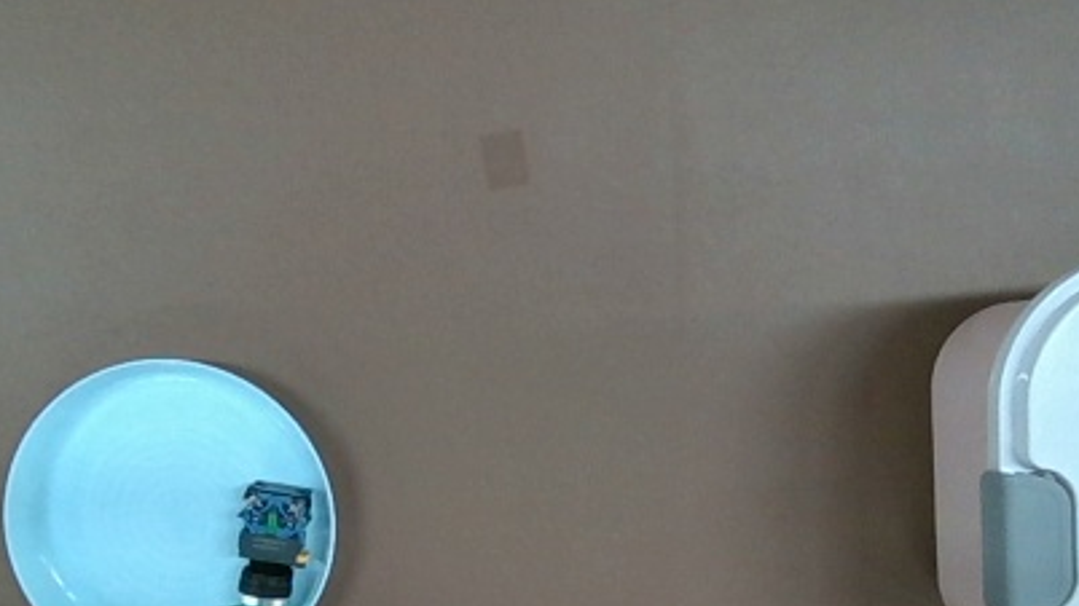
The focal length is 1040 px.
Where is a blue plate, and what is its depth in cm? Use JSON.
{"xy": [132, 556], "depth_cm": 59.2}
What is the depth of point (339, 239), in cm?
57.4
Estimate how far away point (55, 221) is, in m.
0.571
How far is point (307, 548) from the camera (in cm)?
57.1
